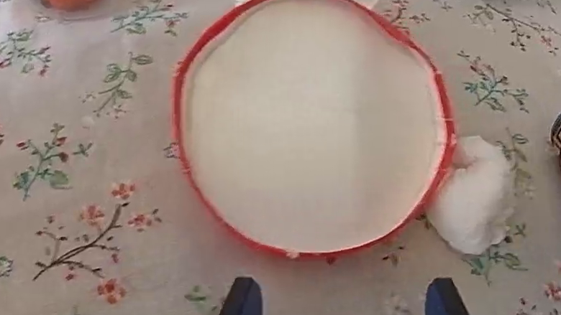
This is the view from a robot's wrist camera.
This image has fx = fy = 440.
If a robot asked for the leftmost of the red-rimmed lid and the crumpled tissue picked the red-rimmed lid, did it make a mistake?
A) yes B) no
B
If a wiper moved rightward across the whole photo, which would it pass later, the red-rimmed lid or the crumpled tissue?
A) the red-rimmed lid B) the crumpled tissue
B
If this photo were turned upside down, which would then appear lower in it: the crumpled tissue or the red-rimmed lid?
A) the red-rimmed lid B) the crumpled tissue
A
